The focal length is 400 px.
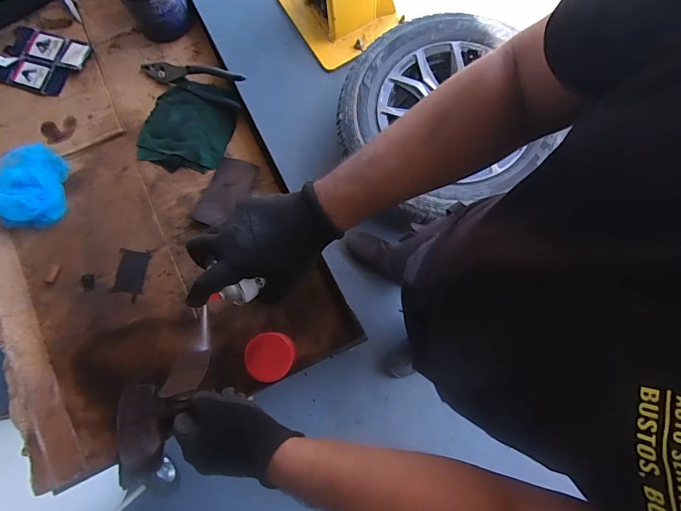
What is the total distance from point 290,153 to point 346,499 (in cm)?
153.9

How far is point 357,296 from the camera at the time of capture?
133.5cm

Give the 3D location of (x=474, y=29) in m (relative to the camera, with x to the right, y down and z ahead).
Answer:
(0.438, -0.739, 1.295)

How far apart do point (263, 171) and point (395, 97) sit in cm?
82.7

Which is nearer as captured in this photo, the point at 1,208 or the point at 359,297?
the point at 1,208

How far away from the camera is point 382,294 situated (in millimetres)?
1350

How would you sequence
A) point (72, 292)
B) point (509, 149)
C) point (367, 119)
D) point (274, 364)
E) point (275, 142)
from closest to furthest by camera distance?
1. point (509, 149)
2. point (274, 364)
3. point (72, 292)
4. point (367, 119)
5. point (275, 142)

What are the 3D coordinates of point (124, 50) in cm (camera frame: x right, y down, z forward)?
(-38.3, -36.3, 70.2)

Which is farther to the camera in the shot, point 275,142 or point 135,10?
point 275,142

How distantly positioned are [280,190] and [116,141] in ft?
0.969

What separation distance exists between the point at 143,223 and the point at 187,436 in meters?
0.354

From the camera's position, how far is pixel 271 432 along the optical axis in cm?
40.0

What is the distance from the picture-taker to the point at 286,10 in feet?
5.554

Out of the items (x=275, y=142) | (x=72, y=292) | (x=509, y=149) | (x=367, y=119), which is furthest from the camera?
(x=275, y=142)

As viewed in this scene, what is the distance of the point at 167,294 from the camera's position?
1.980 ft

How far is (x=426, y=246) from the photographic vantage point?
0.626 meters

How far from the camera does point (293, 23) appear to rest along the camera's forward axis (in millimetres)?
1654

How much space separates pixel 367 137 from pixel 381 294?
1.692 ft

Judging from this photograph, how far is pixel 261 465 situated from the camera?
0.389m

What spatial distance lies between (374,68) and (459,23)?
320mm

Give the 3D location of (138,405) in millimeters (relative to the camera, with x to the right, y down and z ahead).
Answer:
(-270, 201, 530)

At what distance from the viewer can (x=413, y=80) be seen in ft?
4.226
